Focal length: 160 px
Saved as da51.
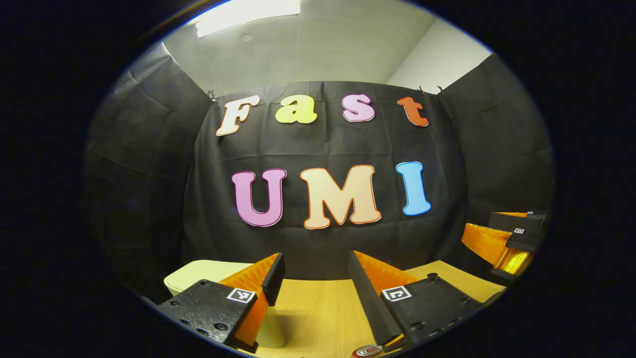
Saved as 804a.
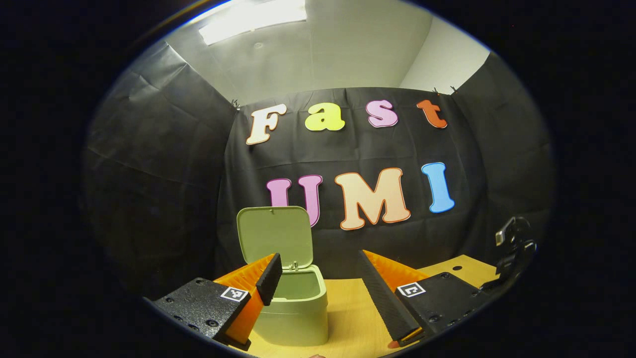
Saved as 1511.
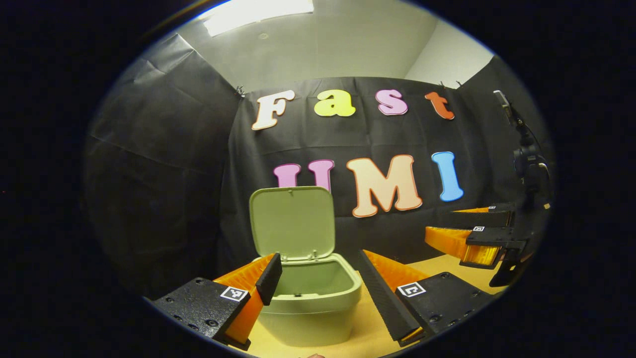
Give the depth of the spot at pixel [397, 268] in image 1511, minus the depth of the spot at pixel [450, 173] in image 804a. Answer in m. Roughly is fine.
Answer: -0.54 meters.
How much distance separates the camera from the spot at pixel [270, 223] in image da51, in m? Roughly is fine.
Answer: 0.68 meters.
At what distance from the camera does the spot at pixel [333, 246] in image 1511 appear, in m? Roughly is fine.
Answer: 0.36 meters.
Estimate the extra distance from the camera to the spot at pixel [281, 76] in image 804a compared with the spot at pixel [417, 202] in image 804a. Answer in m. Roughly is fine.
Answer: 0.97 meters.
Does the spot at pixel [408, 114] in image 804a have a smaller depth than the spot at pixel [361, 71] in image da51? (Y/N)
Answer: Y.
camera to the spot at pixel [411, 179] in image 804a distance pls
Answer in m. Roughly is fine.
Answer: 0.69 meters.
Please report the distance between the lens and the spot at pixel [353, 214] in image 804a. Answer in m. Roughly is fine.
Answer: 0.71 meters.
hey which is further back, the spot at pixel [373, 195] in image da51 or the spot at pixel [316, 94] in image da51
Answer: The spot at pixel [316, 94] in image da51.
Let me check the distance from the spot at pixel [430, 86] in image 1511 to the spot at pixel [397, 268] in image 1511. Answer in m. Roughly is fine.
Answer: 1.27 meters.
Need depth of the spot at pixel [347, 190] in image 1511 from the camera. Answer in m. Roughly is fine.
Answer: 0.71 meters.
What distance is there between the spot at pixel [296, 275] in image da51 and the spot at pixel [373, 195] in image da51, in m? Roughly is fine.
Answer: 0.57 meters.
